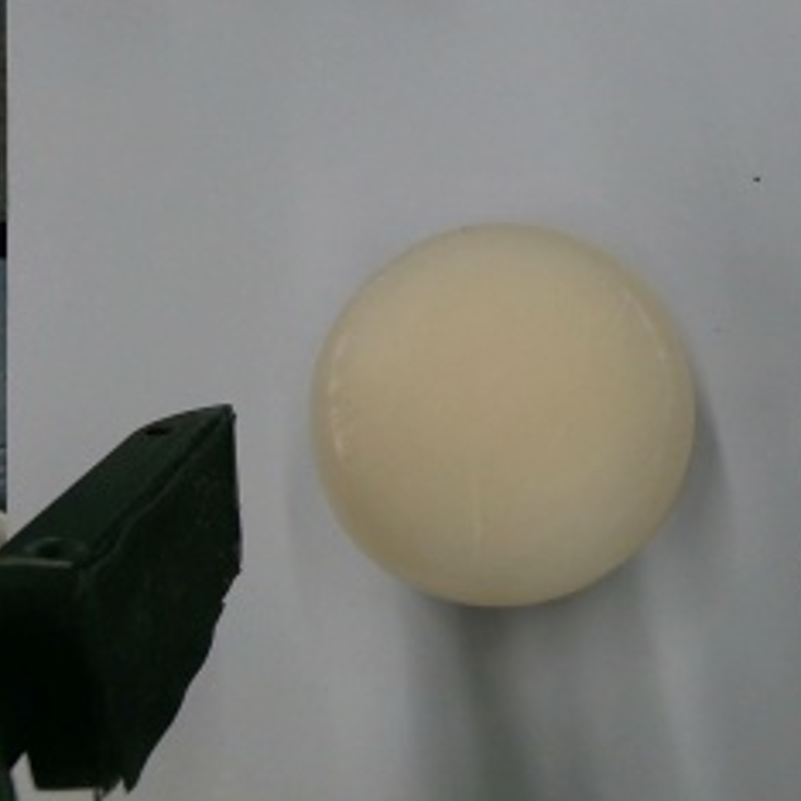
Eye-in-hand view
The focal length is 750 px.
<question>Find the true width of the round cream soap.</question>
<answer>6.2 cm.</answer>
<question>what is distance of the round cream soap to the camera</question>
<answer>11.8 cm.</answer>
